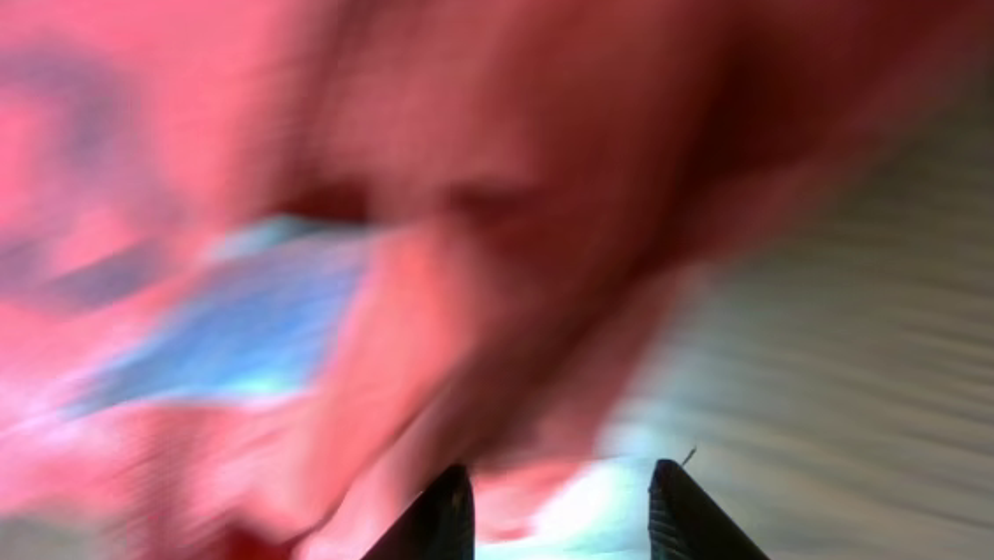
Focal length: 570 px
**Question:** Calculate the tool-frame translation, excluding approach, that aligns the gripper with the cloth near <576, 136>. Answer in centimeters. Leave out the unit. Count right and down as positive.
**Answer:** (0.4, -5.2)

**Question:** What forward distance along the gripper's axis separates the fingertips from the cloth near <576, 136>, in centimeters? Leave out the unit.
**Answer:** 5.1

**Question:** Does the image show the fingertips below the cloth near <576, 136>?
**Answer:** yes

